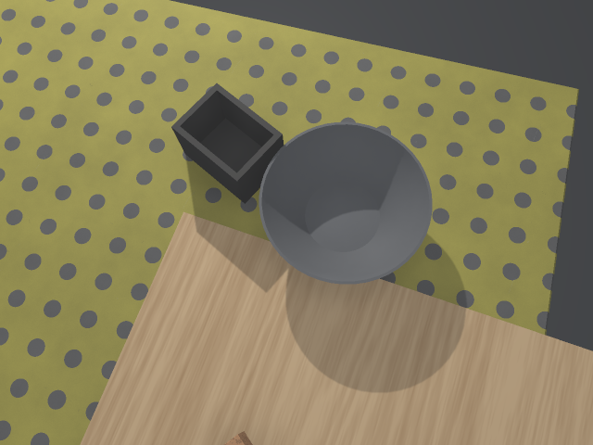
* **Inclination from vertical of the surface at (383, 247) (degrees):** 42
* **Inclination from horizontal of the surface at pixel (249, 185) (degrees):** 90
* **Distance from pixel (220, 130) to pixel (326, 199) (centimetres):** 13
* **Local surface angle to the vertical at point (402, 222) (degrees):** 41
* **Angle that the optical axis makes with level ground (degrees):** 72
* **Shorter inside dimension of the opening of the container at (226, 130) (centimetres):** 5
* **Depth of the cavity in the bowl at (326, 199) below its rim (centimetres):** 4
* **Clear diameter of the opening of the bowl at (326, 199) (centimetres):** 14
